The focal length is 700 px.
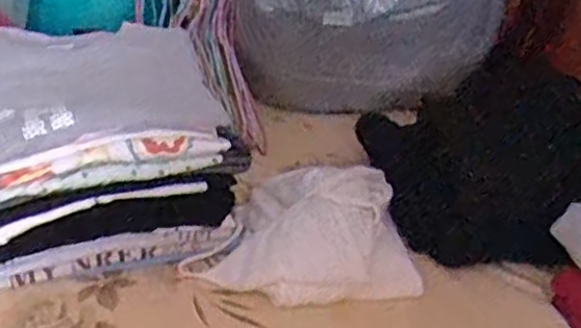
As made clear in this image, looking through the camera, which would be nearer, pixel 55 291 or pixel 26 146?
pixel 26 146

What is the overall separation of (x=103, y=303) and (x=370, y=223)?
12.14 inches

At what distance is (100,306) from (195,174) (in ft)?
0.571

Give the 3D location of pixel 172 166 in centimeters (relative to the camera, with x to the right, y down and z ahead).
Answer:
(-12.8, 0.2, 75.7)

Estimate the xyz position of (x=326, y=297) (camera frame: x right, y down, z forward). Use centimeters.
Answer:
(3.9, 14.5, 76.7)

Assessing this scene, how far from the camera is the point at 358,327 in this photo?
0.744m

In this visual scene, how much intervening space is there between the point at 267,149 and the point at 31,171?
0.411 metres

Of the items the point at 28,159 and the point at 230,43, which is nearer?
the point at 28,159

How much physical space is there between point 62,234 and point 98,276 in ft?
0.227

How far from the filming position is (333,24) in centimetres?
98.4

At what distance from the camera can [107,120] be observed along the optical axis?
0.716 metres

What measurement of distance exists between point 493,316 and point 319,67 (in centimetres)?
43.0

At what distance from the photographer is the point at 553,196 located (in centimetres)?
80.3

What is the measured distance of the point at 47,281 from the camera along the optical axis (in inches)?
30.49

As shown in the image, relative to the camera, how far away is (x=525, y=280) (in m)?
0.822

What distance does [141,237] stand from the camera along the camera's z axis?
79.6 cm

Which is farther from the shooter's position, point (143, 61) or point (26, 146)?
point (143, 61)

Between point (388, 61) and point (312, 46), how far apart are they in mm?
112

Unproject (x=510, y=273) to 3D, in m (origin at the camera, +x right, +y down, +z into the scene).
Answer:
(0.261, 0.130, 0.838)

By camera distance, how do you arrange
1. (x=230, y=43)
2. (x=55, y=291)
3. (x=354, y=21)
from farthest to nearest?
(x=230, y=43) > (x=354, y=21) > (x=55, y=291)

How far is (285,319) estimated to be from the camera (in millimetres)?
746

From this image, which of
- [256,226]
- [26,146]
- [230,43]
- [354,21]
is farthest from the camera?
[230,43]

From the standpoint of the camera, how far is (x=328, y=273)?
762 mm
